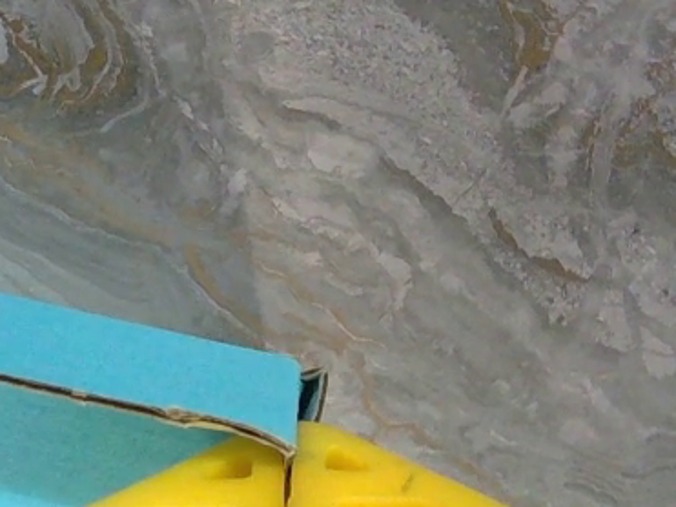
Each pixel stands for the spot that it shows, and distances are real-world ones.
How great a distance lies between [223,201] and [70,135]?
57mm

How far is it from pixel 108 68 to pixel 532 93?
153mm

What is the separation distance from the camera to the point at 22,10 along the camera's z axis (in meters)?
0.24

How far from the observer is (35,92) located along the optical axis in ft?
0.77

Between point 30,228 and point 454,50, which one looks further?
point 454,50

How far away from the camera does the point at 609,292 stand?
0.824 feet

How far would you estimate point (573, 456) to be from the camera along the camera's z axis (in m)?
0.24

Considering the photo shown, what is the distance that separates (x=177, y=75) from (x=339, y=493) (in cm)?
19.8

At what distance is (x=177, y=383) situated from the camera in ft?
0.30

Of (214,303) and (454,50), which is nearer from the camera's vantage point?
(214,303)

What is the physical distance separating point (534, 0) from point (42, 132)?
18.7cm

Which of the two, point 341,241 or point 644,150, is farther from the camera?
point 644,150

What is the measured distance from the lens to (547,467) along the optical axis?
9.34 inches

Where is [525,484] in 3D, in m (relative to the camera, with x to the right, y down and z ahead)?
(0.058, 0.072, 0.235)

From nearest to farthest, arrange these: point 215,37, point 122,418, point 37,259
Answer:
point 122,418 < point 37,259 < point 215,37

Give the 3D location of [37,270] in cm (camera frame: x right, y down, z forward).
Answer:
(-9.8, 0.6, 22.5)

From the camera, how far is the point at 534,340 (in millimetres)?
244

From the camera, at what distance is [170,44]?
0.805ft

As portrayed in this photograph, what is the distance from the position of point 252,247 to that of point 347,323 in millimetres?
40

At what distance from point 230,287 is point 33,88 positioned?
0.10 m

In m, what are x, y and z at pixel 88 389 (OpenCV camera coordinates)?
(-0.032, 0.017, 0.089)

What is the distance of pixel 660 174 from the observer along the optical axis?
10.32 inches

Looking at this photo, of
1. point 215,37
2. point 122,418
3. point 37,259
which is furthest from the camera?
point 215,37
